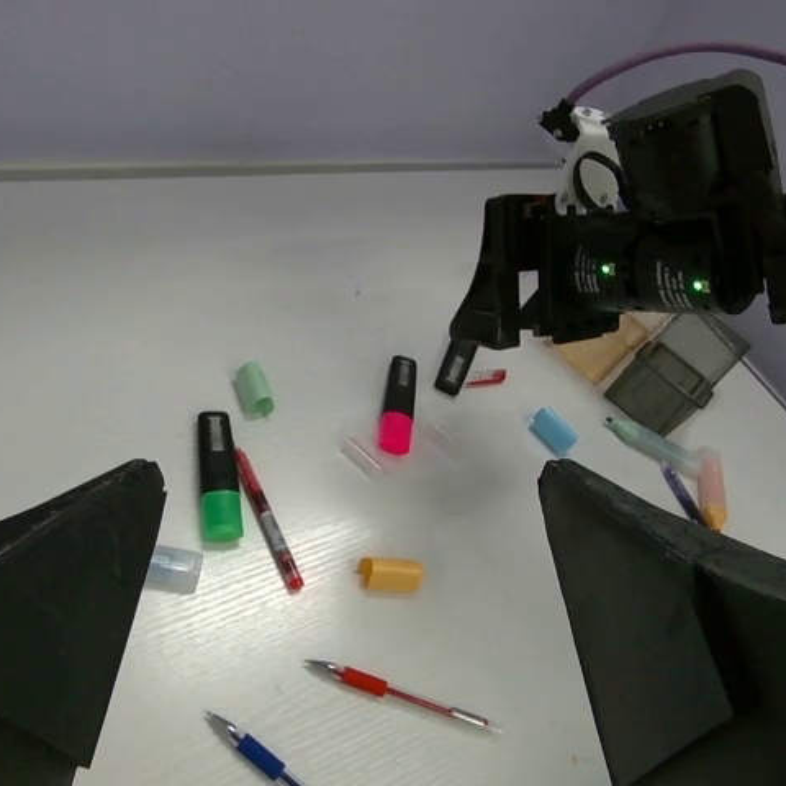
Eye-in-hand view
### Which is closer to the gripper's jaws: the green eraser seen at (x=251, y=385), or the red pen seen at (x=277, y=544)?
The red pen.

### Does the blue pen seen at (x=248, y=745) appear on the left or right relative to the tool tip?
Left.

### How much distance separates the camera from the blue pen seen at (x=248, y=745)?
Approx. 0.359 m.

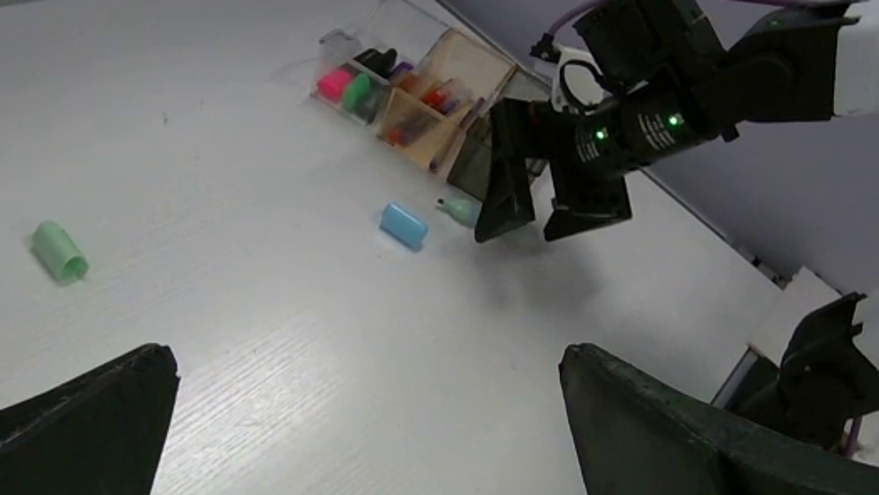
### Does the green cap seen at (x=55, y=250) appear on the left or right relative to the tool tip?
Left.

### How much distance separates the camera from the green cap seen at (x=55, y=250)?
Approx. 0.442 m.

